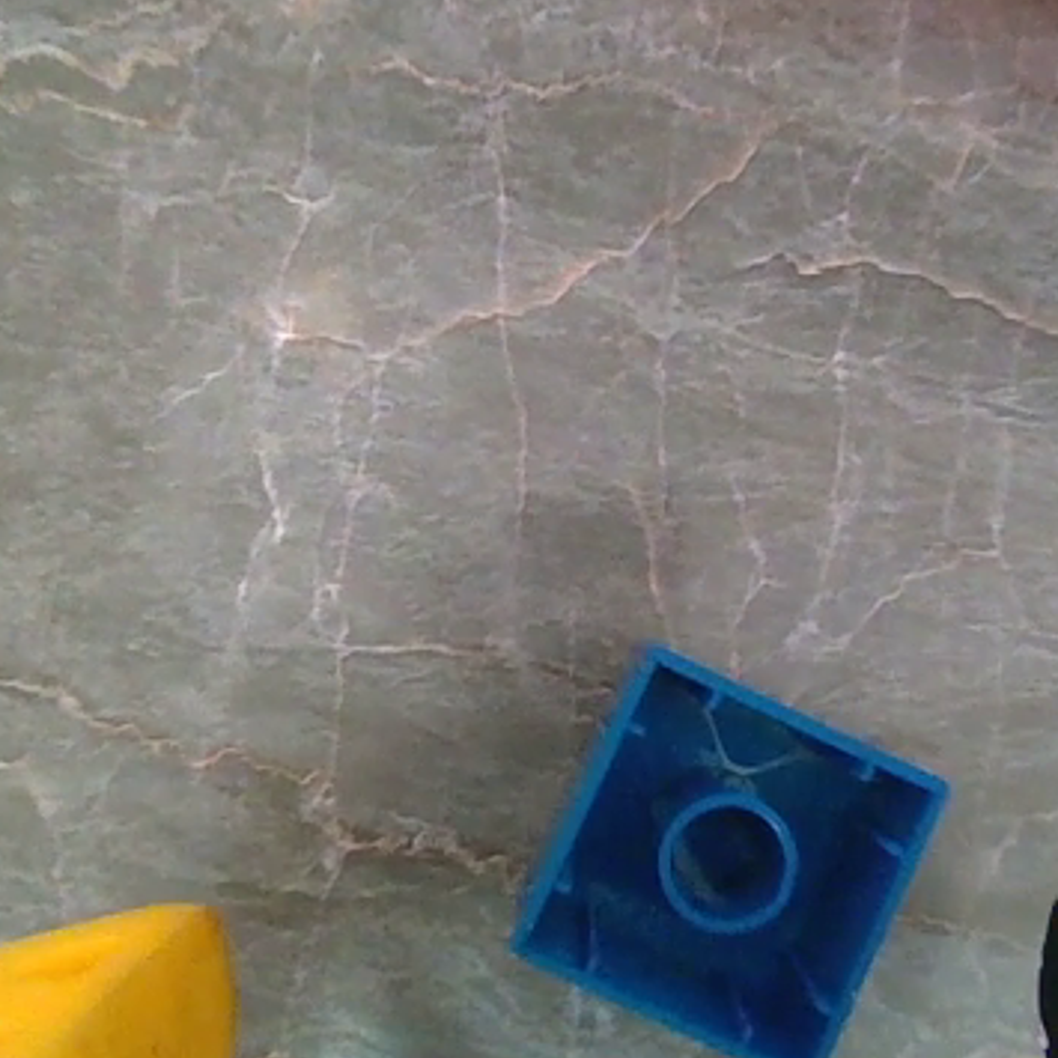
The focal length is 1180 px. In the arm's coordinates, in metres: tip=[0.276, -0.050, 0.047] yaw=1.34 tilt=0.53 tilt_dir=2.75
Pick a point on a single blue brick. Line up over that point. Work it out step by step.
Single blue brick: at (731, 859)
Going straight down, the gripper lands at: (601, 878)
Offset right in the image ≈ 0.013 m
Offset up in the image ≈ 0.001 m
Image right, in the arm's axes = (cos(yaw), sin(yaw)) = (cos(1.34), sin(1.34)) = (0.229, 0.973)
Image up, in the arm's axes = (-sin(yaw), cos(yaw)) = (-0.973, 0.229)
Move = offset right × image right + offset up × image up = 0.013 × (0.229, 0.973) + 0.001 × (-0.973, 0.229) = (0.002, 0.013) m
Target = tip + move = (0.276, -0.050) + (0.002, 0.013) = (0.278, -0.037) m
Length of the move = √(0.002² + 0.013²) = 0.013 m
Lined up before the move (within 0.02 m)? 0.013 < 0.02, so yes
